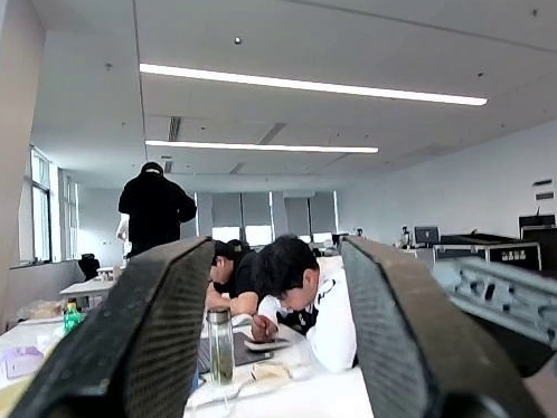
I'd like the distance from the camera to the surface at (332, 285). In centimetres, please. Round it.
Around 102cm.
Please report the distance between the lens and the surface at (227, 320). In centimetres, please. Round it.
86cm from the camera.
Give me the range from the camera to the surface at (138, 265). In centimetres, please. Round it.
Maybe 7cm.
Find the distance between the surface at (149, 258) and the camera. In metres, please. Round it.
Somewhere near 0.07m.
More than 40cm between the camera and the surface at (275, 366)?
yes
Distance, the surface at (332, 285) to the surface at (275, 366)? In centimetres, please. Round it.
Straight line: 29cm.
